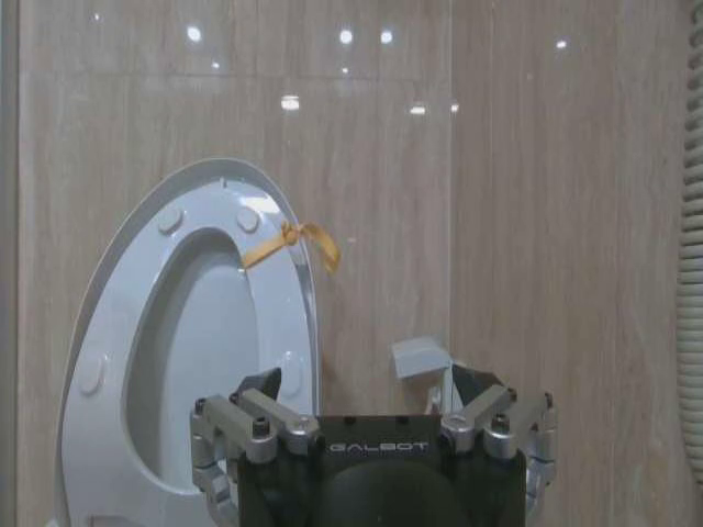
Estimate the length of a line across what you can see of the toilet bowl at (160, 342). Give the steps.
Actual size: about 38.3 cm
Edges: (73, 340), (317, 346)
Size in pixels = sqrt((317 - 73)^2 + (346 - 340)^2) = 244 px
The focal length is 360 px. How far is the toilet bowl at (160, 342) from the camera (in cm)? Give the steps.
Distance = focal length * actual size / size in pixels = 360 * 38.3 / 244 = 56.5 cm
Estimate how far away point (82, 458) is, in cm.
49.6
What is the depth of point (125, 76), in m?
0.86
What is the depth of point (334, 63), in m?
0.87
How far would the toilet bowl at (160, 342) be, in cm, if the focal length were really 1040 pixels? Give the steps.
Distance = focal length * actual size / size in pixels = 1040 * 38.3 / 244 = 163.2 cm
